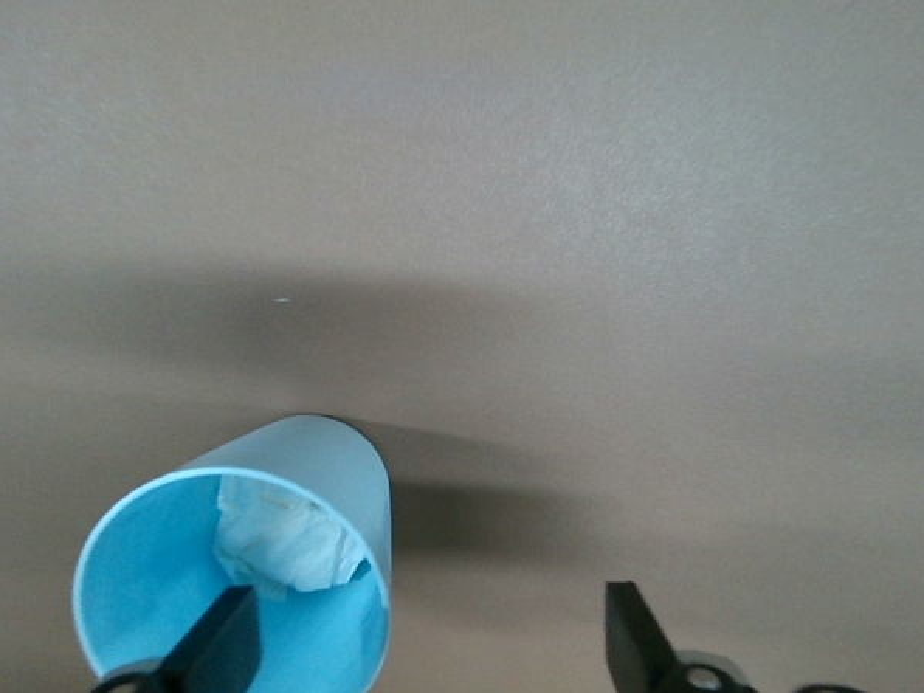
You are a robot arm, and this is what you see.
Question: How far is the blue cup from me, looking through this camera?
Answer: 6.9 inches

Question: Figure out whether the blue cup lies left or right of the hand.
Answer: left

